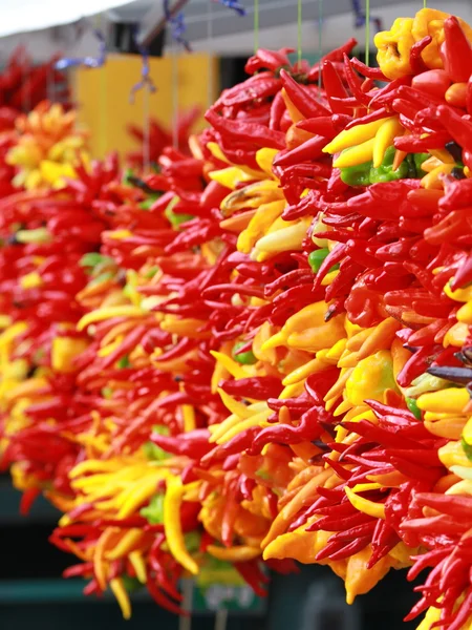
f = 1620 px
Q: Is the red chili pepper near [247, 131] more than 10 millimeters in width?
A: yes
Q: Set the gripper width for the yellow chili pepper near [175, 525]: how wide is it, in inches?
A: Maybe 0.7 inches.
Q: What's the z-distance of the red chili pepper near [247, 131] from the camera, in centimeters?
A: Roughly 165.8 centimeters from the viewpoint.
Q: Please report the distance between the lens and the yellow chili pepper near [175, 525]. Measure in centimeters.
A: 186.7 centimeters.
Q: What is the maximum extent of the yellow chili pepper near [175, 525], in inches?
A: Around 4.3 inches long.
